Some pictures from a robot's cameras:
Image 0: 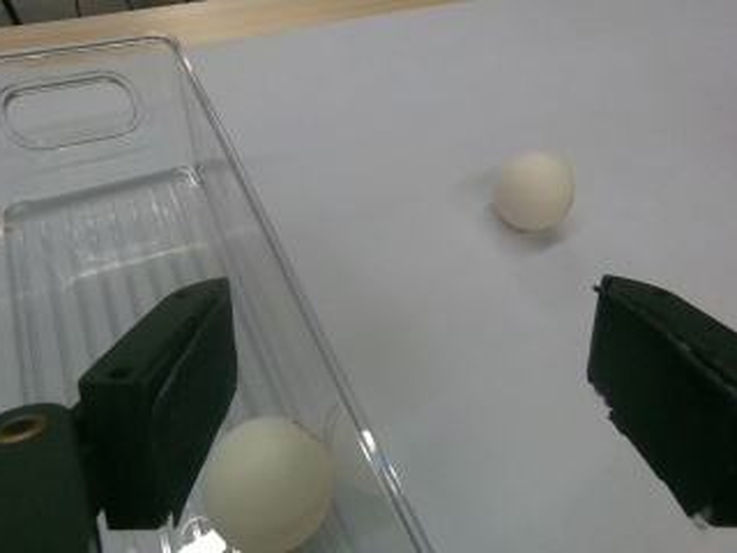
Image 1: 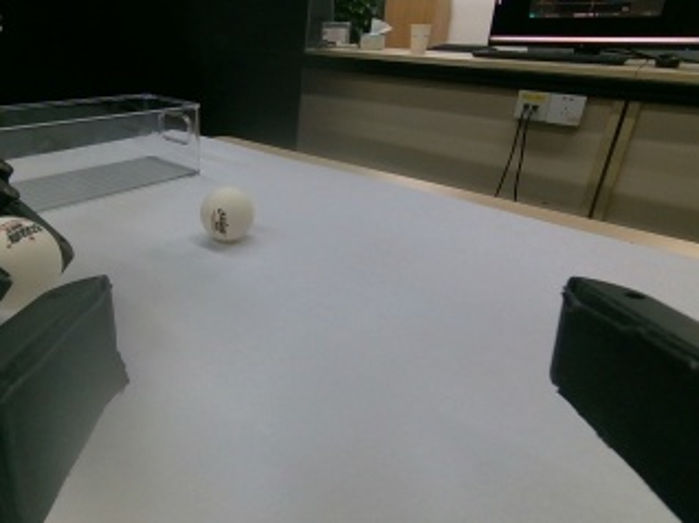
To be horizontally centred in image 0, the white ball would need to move left.
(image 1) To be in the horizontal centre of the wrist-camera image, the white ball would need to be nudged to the right.
